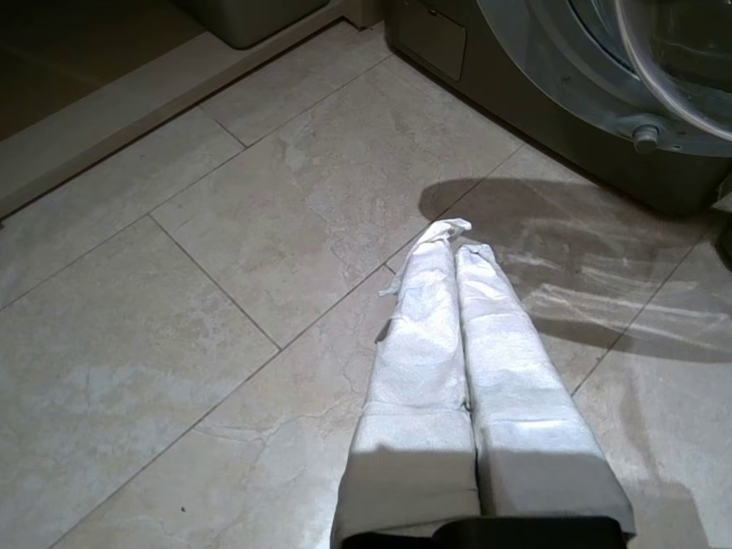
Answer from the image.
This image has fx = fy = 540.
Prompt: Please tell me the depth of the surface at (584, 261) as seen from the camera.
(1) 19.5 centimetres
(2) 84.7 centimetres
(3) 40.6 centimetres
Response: (2)

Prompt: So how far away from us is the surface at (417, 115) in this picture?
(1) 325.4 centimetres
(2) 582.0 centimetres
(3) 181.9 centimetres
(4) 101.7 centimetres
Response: (4)

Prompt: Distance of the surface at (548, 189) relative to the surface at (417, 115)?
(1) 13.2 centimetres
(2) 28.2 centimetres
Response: (2)

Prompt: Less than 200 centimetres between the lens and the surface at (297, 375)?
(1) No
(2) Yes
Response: (2)

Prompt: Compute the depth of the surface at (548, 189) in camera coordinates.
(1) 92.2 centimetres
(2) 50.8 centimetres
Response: (1)

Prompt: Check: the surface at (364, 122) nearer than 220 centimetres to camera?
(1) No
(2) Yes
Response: (2)

